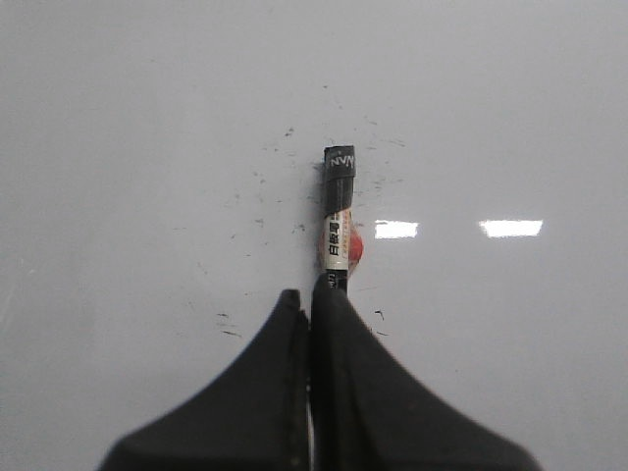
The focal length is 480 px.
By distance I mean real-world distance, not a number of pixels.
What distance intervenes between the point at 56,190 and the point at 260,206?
147 millimetres

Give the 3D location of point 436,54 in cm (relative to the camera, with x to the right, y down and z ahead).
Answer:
(8.6, -11.2, 34.1)

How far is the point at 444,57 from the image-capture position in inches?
13.42

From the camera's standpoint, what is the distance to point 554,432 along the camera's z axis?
0.318 meters

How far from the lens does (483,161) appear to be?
1.113 ft

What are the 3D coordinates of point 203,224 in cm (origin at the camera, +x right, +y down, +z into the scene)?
(-7.8, 0.7, 33.8)

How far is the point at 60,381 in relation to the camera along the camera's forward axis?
346 mm

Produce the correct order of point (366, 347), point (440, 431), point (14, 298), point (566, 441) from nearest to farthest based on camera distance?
point (440, 431) → point (366, 347) → point (566, 441) → point (14, 298)

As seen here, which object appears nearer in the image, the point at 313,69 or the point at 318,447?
the point at 318,447

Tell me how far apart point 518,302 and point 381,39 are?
206mm

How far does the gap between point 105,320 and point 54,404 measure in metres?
0.073

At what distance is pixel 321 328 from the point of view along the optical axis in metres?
0.107

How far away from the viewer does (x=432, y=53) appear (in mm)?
341

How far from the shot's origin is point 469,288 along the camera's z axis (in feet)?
1.090

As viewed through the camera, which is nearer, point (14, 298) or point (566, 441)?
point (566, 441)

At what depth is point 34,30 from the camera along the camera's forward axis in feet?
1.176

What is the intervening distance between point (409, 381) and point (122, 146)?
31.6 cm

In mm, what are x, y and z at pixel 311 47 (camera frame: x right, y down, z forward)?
(-2, -118, 344)

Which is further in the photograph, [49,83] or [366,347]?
[49,83]

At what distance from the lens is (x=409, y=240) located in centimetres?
33.8

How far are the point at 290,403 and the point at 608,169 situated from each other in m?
0.338

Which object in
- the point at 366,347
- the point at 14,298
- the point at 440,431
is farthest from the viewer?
the point at 14,298

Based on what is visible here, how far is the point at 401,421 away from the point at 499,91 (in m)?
0.319
